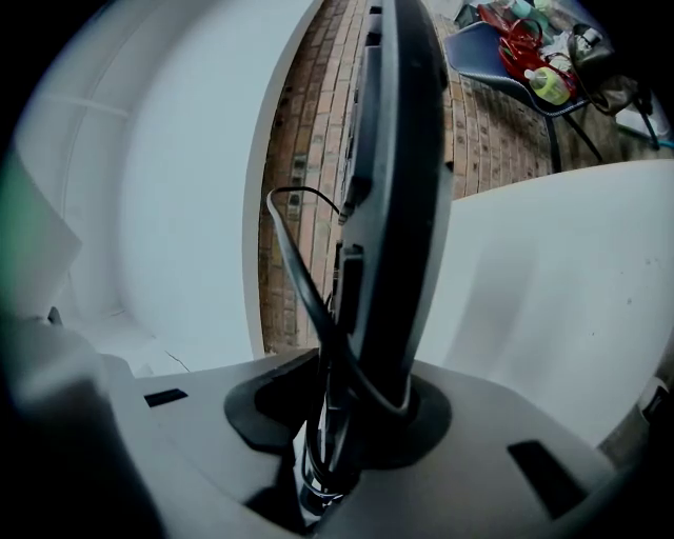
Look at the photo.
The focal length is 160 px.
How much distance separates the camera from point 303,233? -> Roughly 0.549 m.
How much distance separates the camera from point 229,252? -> Roughly 0.494 m.
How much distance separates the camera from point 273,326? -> Roughly 0.611 m.
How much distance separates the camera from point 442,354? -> Roughly 0.450 m.
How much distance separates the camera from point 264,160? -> Roughly 0.511 m.
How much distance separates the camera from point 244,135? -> Roughly 0.404 m.
